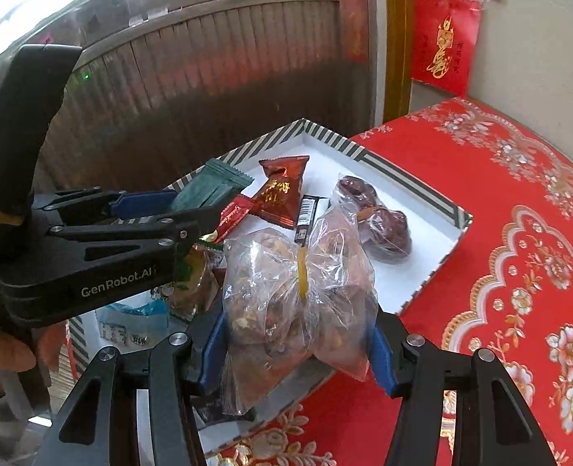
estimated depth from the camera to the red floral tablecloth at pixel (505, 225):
19.7 centimeters
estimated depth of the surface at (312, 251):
10.4 centimeters
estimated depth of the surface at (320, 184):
26.1 centimeters
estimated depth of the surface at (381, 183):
23.8 centimeters
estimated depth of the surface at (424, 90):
52.8 centimeters
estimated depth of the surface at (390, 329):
8.3 centimeters
